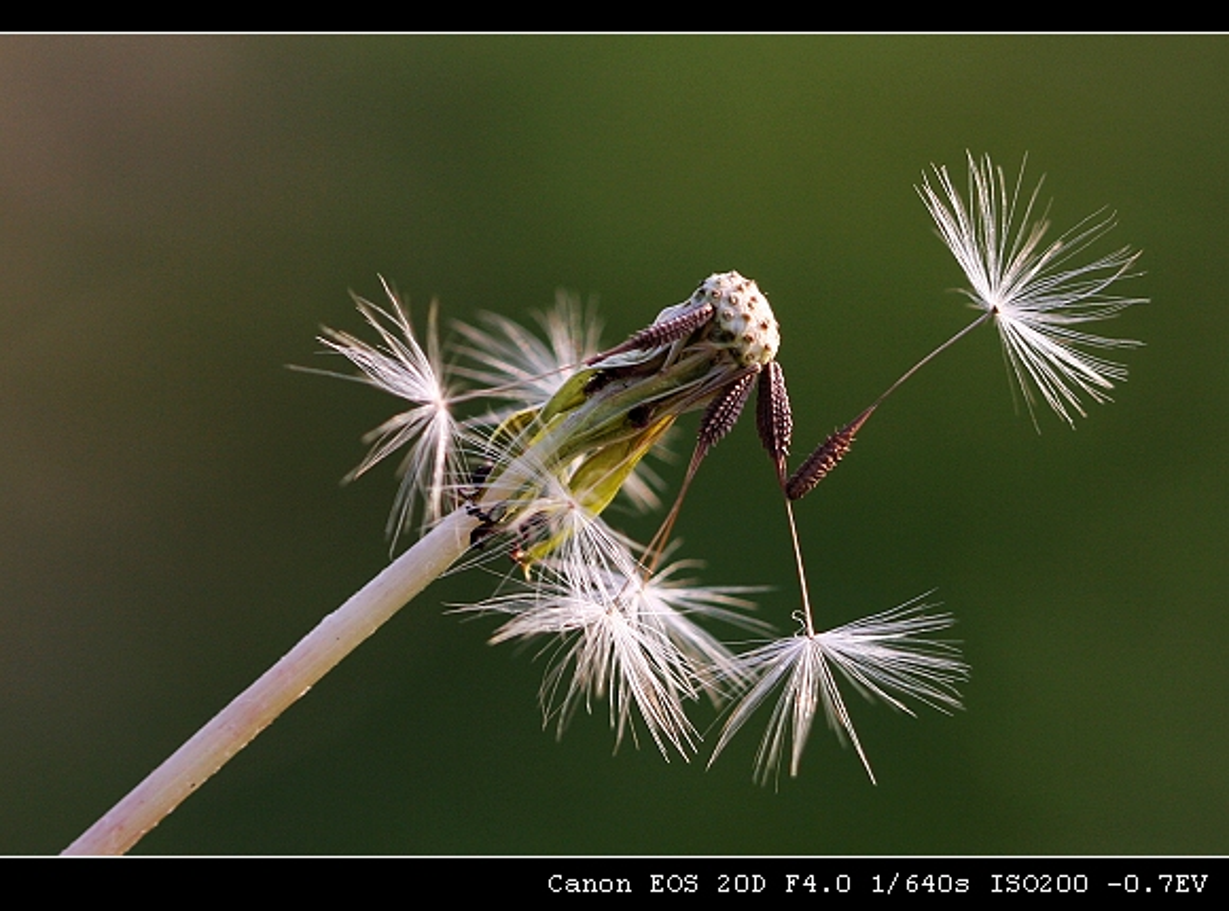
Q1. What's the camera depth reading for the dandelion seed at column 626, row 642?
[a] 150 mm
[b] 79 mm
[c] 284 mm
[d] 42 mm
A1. b

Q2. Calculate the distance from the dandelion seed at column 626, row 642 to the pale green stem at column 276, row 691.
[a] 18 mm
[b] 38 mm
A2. a

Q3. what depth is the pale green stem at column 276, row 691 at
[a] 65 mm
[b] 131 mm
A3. a

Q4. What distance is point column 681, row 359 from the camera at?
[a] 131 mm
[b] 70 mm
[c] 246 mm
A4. b

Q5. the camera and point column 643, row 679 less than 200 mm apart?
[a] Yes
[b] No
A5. a

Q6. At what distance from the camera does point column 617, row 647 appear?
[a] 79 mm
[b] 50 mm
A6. a

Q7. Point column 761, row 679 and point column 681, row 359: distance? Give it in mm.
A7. 15 mm

